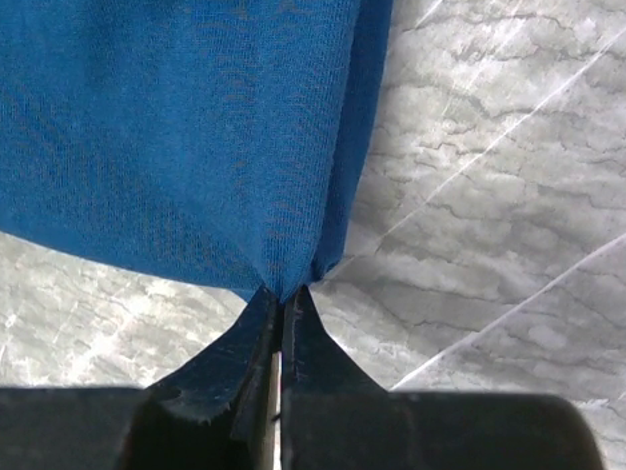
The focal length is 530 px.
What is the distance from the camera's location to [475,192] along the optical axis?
0.449 ft

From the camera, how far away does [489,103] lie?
0.13 m

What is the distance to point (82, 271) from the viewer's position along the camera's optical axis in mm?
197

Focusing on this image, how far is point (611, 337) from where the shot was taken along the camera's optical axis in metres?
0.14

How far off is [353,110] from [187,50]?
0.157 feet

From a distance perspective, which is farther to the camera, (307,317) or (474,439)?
(307,317)

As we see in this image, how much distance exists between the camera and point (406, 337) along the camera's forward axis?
163 mm

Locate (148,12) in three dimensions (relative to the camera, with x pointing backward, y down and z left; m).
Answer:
(-0.138, -0.059, 0.044)

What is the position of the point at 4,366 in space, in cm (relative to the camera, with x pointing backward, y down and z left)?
(-24.3, 6.2, 14.5)

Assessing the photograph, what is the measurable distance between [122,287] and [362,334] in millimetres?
91

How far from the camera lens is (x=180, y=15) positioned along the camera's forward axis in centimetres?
13.6

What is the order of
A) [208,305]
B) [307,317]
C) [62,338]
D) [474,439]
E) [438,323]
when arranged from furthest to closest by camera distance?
[62,338] → [208,305] → [438,323] → [307,317] → [474,439]

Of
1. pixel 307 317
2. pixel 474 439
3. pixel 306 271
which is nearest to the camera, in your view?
pixel 474 439

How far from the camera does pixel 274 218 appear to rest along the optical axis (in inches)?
5.36

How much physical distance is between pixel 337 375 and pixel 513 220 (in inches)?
3.03

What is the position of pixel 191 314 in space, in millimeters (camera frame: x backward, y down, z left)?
(-188, 29, 44)

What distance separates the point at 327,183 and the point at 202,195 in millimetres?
40

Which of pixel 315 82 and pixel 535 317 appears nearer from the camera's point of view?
pixel 315 82

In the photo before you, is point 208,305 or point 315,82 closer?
point 315,82

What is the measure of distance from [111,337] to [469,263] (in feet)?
0.47

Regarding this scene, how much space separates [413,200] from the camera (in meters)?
0.14

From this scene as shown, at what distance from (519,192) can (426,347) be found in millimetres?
57

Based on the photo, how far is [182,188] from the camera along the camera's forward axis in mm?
151
